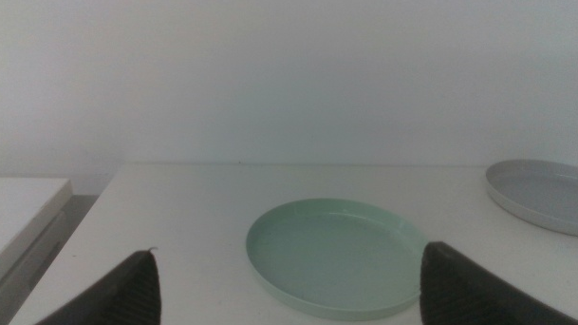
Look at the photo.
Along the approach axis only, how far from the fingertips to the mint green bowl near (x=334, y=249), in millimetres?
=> about 289 mm
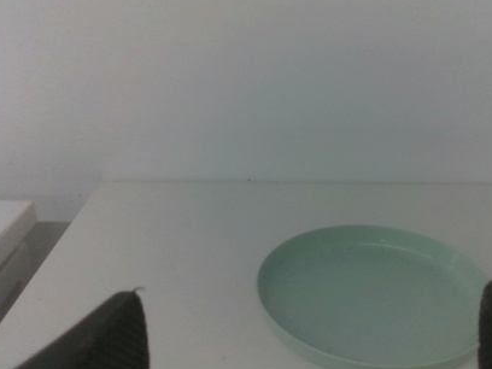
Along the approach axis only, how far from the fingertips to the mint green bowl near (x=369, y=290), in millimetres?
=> about 289 mm
